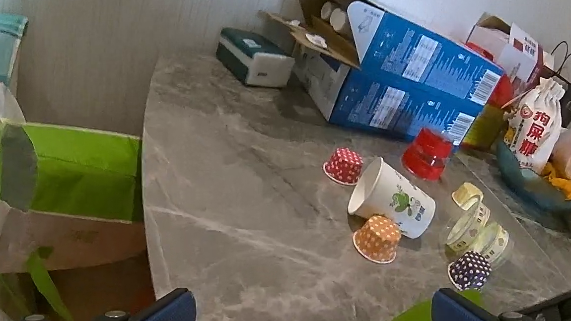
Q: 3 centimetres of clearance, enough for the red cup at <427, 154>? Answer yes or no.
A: No
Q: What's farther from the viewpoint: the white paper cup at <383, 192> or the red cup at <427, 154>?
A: The red cup
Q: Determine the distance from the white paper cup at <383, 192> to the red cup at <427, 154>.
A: 20 centimetres
